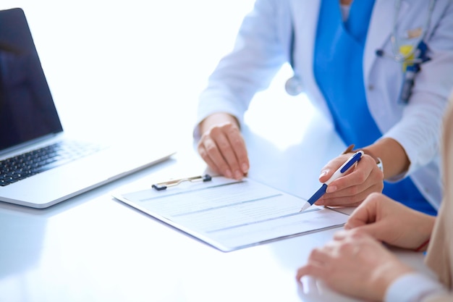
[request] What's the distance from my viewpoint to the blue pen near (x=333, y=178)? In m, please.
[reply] I'd say 1.28 metres.
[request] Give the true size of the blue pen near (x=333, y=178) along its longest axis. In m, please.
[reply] Roughly 0.13 metres.
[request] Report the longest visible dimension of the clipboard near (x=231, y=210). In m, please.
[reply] I'd say 0.34 metres.
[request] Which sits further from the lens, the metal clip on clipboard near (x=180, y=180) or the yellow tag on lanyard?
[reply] I'd go with the yellow tag on lanyard.
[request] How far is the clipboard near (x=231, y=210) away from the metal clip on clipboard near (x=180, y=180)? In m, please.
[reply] They're about 0.16 metres apart.
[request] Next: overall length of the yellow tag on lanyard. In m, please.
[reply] Estimated 0.05 metres.
